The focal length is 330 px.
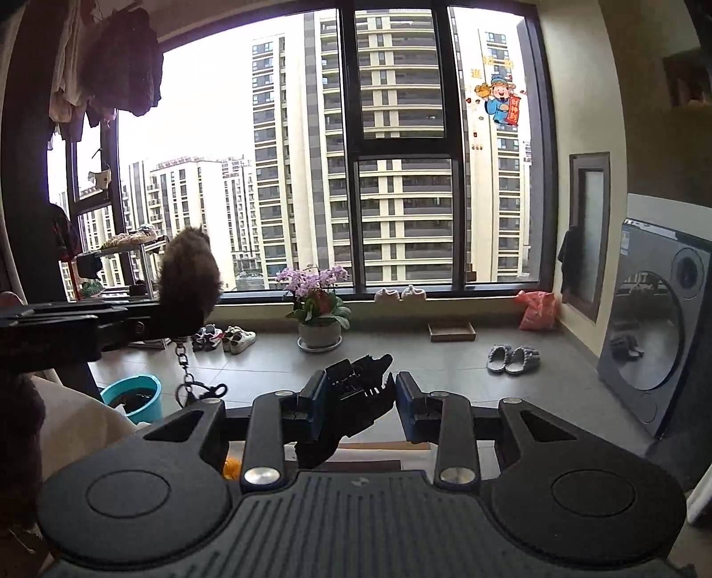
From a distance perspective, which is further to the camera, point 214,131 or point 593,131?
point 214,131

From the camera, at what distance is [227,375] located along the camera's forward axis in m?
1.773

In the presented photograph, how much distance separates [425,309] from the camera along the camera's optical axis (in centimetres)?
218.1

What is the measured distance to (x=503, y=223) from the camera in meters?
2.072

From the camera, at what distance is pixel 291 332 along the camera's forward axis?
89.32 inches

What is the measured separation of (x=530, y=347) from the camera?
168.9 cm

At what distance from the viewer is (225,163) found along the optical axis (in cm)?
206.6

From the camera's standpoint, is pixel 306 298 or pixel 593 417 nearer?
pixel 593 417

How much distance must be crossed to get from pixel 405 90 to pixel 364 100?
275 millimetres

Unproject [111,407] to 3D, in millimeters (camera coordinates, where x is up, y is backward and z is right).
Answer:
(-544, -1298, -1276)

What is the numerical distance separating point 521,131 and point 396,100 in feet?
2.831

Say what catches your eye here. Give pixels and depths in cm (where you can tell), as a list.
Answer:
- teal bucket (134, 398): 139.9 cm
- washing machine (663, 329)
- potted purple orchid (318, 307): 193.9 cm

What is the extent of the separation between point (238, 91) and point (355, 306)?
5.702 ft

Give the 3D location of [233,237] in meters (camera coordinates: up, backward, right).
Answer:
(0.464, -2.256, -0.910)

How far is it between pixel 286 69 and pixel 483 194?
1.571m

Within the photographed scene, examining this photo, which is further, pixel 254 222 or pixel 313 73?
pixel 254 222

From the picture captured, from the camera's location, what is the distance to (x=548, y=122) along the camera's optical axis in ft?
5.561

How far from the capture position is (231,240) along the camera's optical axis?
7.429 ft
